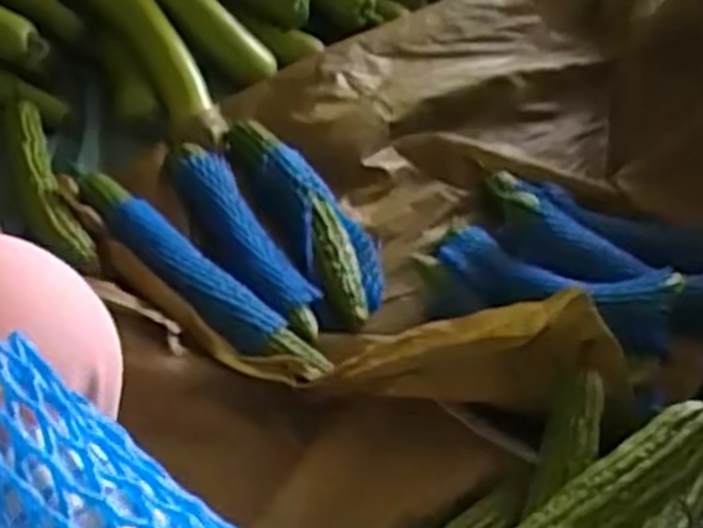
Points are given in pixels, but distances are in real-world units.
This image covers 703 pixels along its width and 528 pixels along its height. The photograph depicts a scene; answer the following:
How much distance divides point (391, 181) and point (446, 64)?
0.241 meters

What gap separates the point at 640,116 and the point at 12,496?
1.056 metres

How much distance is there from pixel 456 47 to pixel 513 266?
0.433m

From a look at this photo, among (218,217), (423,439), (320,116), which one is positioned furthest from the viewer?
(320,116)

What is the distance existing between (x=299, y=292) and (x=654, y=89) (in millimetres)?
567

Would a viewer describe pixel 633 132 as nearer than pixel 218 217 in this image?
No

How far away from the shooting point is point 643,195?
1039 mm

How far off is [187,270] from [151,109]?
0.275 meters

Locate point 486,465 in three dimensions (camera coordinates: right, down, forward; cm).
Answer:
(10.4, 15.6, 69.4)

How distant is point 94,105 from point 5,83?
10.6 cm

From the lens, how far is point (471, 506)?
0.671m

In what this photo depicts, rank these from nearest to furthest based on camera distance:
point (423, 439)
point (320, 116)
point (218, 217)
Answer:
1. point (423, 439)
2. point (218, 217)
3. point (320, 116)

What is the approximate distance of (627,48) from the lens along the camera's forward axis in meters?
1.166

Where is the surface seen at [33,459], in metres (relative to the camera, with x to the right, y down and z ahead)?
(-0.087, 0.054, 0.236)

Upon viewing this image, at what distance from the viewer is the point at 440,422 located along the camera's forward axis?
0.739m

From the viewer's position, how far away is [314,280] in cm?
89.3

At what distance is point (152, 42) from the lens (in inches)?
39.64

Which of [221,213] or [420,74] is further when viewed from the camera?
[420,74]

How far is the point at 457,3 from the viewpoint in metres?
1.214

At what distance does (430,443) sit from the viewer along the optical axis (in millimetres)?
711

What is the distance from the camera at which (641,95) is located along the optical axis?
44.53 inches

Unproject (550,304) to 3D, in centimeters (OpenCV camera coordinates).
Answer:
(15.4, 3.1, 68.5)
